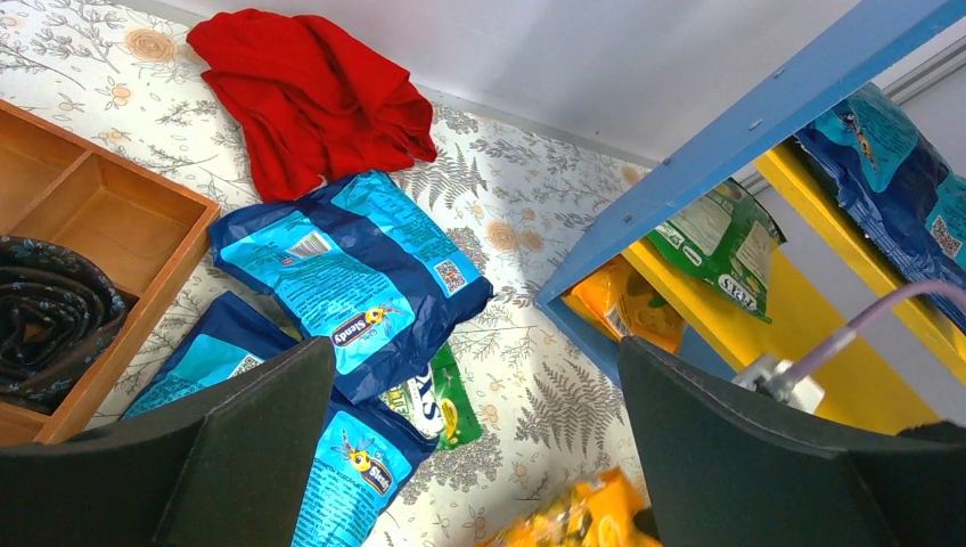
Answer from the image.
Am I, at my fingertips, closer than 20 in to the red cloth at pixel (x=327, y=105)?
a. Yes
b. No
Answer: a
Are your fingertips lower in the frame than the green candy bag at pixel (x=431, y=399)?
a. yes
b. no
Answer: b
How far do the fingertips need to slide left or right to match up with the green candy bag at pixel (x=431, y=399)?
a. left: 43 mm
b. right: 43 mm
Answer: a
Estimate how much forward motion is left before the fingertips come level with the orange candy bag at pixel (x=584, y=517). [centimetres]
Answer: 1.7 cm.
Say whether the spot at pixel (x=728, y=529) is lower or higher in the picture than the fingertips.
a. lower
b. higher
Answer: a
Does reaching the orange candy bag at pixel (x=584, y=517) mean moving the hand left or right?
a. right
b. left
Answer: a
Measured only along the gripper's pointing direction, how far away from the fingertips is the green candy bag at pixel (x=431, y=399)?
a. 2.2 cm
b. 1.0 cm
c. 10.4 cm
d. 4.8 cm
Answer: c
